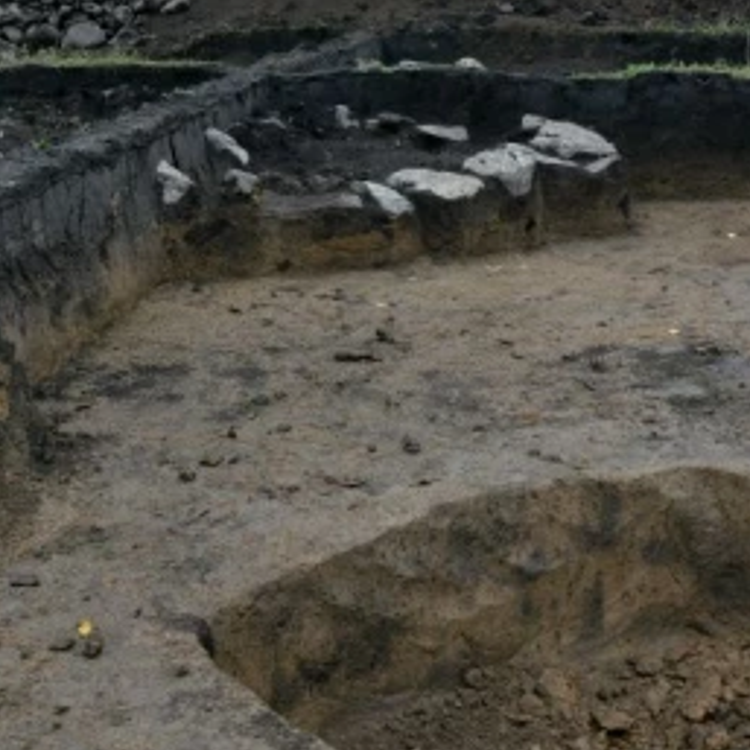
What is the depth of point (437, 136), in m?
8.703
